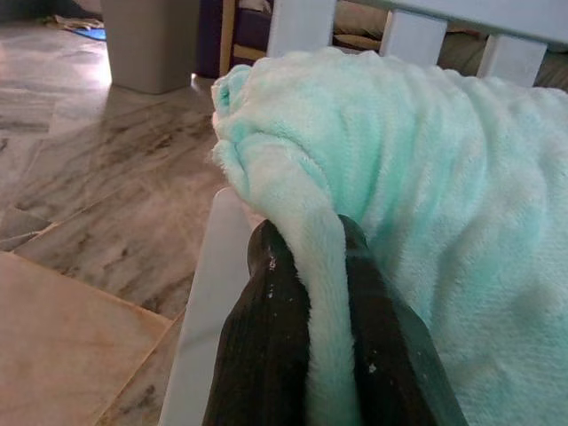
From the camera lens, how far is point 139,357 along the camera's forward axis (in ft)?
1.820

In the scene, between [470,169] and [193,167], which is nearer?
[470,169]

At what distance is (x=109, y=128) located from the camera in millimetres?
1175

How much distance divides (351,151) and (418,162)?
2.1 centimetres

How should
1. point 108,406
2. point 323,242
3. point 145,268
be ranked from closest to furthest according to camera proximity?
point 323,242
point 108,406
point 145,268

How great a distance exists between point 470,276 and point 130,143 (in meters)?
1.173

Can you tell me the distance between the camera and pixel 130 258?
717 millimetres

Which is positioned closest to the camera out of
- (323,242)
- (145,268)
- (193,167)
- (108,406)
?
(323,242)

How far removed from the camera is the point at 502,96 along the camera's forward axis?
0.139 meters

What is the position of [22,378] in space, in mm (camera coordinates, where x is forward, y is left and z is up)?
(496, 359, -222)

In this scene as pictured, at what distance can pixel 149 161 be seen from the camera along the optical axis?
40.74 inches

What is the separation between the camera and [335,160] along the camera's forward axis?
0.322 ft

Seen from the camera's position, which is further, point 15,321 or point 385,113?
point 15,321

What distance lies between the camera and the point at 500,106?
12.8 centimetres

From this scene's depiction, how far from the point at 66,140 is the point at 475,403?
1.218 metres

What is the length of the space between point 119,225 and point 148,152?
0.360 m

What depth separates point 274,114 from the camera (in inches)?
3.90

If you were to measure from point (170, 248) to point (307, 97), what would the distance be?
70.8cm

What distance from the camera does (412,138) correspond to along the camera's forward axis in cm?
10.8

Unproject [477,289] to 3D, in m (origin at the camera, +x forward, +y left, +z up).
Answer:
(0.086, -0.046, -0.018)

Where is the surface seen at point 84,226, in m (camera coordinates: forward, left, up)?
(0.773, 0.430, -0.023)

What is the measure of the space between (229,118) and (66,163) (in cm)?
101.9

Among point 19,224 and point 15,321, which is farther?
point 19,224
